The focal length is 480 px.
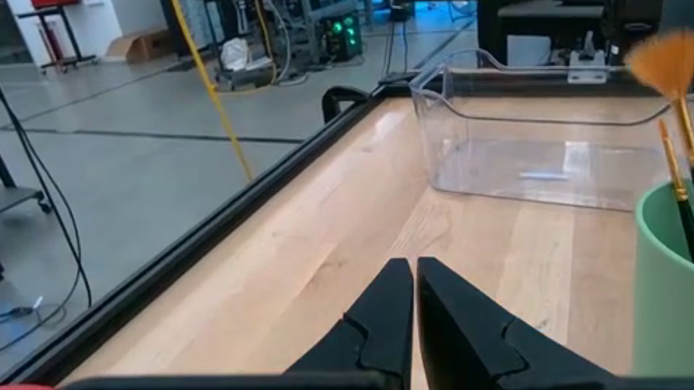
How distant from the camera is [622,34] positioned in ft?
2.033

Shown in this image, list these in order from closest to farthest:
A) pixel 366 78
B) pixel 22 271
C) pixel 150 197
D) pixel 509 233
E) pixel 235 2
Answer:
1. pixel 509 233
2. pixel 22 271
3. pixel 150 197
4. pixel 366 78
5. pixel 235 2

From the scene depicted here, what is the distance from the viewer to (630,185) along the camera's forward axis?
15.63 inches

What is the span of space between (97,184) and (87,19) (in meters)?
4.027

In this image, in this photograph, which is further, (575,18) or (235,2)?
(235,2)

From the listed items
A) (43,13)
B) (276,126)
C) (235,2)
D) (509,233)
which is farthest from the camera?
(43,13)

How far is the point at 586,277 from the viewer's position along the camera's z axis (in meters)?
0.338

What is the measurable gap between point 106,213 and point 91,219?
80mm

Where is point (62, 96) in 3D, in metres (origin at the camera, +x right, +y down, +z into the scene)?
(-3.121, -1.089, 5.296)

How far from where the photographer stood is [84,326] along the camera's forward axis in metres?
0.347

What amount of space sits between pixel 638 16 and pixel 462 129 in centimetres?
34.4

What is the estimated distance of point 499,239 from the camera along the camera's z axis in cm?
39.8

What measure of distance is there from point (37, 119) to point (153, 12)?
231.1 cm

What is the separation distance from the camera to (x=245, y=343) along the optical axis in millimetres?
332

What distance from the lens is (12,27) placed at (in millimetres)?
5983

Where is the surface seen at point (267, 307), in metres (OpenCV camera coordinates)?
(-0.060, 0.086, 0.367)

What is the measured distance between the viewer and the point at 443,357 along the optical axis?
7.9 cm

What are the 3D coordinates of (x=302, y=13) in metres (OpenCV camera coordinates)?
(-0.464, -1.942, 5.089)

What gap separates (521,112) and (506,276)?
37.6 centimetres

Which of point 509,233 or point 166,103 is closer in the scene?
point 509,233

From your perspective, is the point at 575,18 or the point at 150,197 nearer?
the point at 575,18

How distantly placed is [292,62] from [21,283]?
3.692 meters

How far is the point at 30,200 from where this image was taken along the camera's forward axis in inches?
120.36
